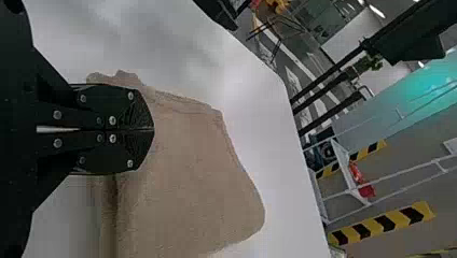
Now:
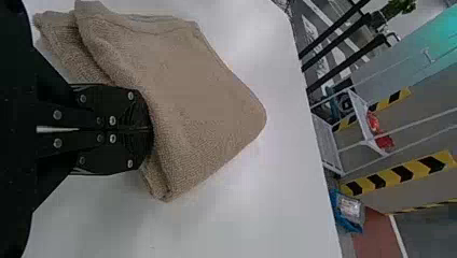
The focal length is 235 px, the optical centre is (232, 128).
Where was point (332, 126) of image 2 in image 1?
[316, 173]
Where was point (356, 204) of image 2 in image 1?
[342, 255]
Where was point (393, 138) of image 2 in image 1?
[375, 187]
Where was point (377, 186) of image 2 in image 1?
[362, 236]
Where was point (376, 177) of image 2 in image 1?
[361, 227]
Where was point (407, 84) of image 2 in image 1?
[384, 136]
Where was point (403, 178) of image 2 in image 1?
[386, 229]
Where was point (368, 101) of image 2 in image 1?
[349, 150]
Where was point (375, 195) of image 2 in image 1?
[361, 245]
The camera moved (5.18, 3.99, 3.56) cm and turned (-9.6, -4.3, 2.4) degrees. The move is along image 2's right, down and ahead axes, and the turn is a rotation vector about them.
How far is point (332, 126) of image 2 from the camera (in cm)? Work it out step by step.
In image 1: (316, 173)
Lens distortion: small
Without the rotation = (316, 173) rotated by (9.6, 4.3, -2.4) degrees = (336, 130)
Shift in x = 336 - 332 = 4 px, too small to triangulate
Depth ≈ 236.6 cm
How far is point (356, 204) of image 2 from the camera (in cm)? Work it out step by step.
In image 1: (342, 255)
Lens distortion: small
Without the rotation = (342, 255) rotated by (9.6, 4.3, -2.4) degrees = (360, 207)
Shift in x = 360 - 356 = 4 px, too small to triangulate
Depth ≈ 177.2 cm
